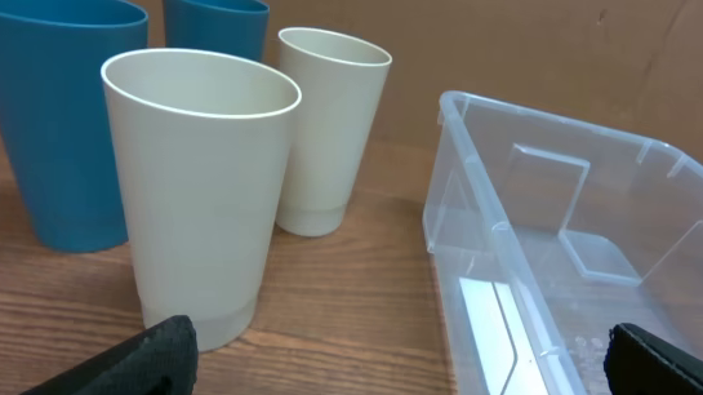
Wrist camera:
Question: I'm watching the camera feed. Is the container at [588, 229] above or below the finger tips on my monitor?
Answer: Above.

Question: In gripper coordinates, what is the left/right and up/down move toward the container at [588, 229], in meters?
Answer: Right 0.214 meters and down 0.184 meters.

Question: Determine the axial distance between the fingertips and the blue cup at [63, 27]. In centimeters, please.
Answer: 16.5 centimeters.

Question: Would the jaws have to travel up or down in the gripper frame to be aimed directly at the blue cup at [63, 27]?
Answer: Up.

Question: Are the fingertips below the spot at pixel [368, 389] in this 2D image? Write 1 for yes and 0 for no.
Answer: 0.

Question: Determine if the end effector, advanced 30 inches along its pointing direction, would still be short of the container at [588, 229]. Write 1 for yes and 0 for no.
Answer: 0

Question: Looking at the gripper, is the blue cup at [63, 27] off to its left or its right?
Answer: Left.

